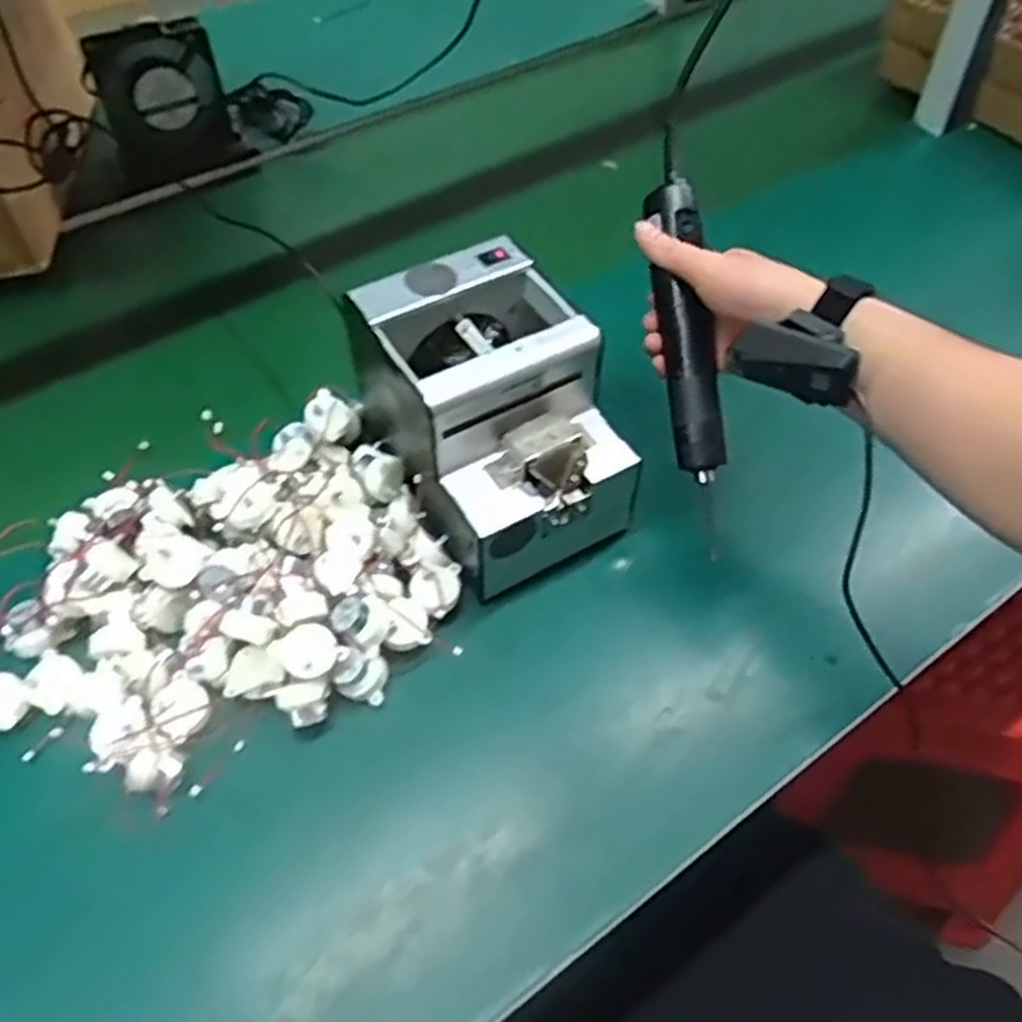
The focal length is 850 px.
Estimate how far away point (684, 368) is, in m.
0.565
